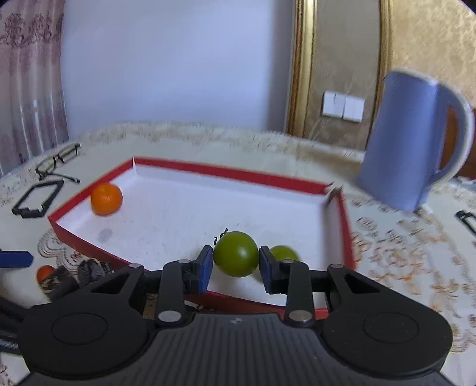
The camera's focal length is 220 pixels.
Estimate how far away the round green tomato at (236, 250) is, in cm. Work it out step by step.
Real size ≈ 3.0 cm
Edge pixels: (236, 231), (236, 277)
Apparent size = 277 − 231 = 46 px
Distance from the camera = focal length × real size ÷ apparent size = 220 × 3.0 ÷ 46 = 14.3 cm
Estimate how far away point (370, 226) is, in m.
0.26
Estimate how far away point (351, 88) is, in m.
0.69
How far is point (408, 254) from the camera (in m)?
0.21
